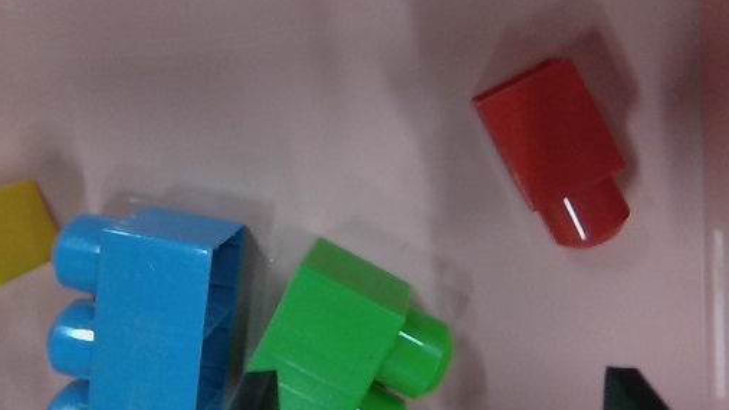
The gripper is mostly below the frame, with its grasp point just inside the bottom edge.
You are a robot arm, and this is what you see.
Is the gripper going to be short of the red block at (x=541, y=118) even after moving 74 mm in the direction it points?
nope
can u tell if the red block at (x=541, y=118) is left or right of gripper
right
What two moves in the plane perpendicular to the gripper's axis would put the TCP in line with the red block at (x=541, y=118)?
36 mm to the right and 63 mm up
